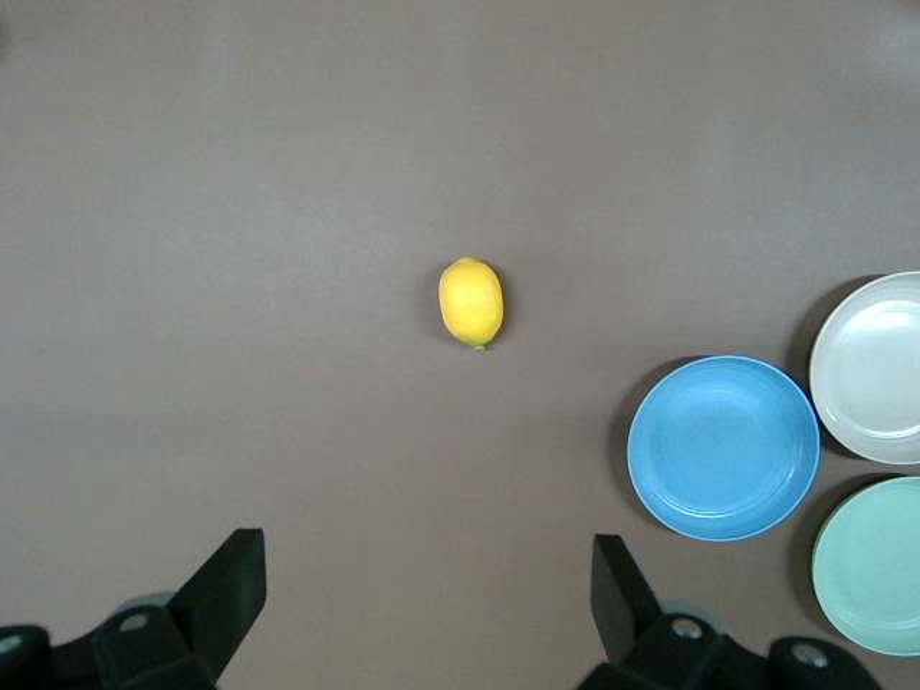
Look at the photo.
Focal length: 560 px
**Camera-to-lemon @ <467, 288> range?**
535 mm

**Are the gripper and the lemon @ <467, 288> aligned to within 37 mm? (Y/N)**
N

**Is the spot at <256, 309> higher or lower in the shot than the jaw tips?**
higher

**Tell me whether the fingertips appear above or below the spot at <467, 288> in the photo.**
below

